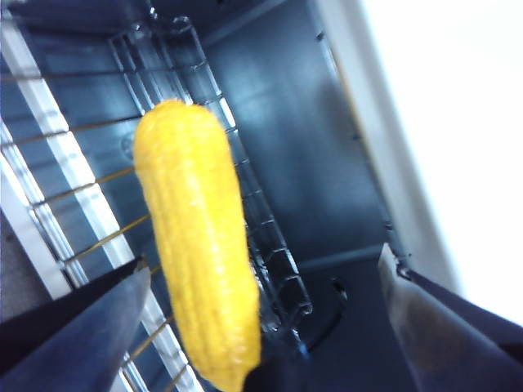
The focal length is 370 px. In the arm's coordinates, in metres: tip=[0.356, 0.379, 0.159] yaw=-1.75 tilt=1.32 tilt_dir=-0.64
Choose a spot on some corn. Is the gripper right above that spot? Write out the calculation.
Corn: at (196, 244)
Where the gripper would land: (252, 269)
Error right in the picture: about -0.018 m
Error up in the picture: about 0.005 m
Picture right, in the arm's axes = (cos(yaw), sin(yaw)) = (cos(-1.75), sin(-1.75)) = (-0.178, -0.984)
Picture up, in the arm's axes = (-sin(yaw), cos(yaw)) = (0.984, -0.178)
Move = error right * picture right + error up * picture up = -0.018 * (-0.178, -0.984) + 0.005 * (0.984, -0.178) = (0.008, 0.017) m
Goal = tip + move = (0.356, 0.379) + (0.008, 0.017) = (0.364, 0.396) m
Distance to move = sqrt(0.008^2 + 0.017^2) = 0.019 m
Lined up (within 0.02 m)? 0.019 < 0.02, so yes
